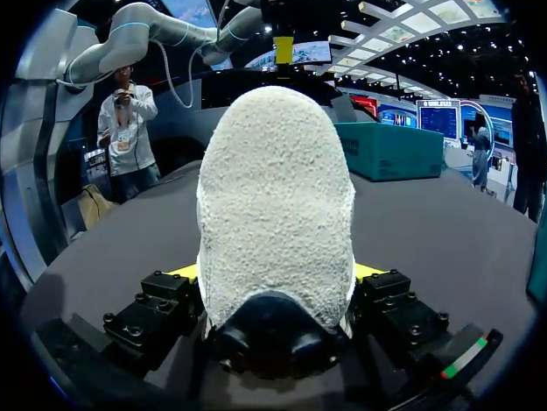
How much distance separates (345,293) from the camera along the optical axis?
0.064 meters

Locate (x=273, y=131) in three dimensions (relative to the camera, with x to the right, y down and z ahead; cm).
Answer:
(0.0, -2.8, 6.5)

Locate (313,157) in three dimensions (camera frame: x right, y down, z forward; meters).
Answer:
(0.015, -0.018, 0.065)

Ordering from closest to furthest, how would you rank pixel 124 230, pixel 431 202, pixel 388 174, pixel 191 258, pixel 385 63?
pixel 191 258
pixel 124 230
pixel 431 202
pixel 388 174
pixel 385 63

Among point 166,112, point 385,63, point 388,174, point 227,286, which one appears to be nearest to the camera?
point 227,286

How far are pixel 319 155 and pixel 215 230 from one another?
0.047 m

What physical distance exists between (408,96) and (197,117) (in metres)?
7.190

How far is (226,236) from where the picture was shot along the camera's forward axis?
0.065 m

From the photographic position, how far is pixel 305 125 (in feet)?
0.214

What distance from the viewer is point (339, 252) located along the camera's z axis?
64 millimetres

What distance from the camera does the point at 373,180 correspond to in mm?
392

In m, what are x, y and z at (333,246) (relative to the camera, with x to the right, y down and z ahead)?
(0.022, 0.015, 0.064)

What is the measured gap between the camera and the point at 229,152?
0.219 feet

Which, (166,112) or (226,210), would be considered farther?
(166,112)

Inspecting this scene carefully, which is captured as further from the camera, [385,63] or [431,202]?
[385,63]

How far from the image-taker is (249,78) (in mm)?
2133

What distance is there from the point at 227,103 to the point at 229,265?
268.5 cm

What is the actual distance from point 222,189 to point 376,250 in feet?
0.567

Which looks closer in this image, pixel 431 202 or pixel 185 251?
pixel 185 251

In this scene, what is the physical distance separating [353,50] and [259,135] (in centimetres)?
638.0

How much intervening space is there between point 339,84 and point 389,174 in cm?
660.8

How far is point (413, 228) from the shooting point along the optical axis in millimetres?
196

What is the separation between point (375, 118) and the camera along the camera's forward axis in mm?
2531
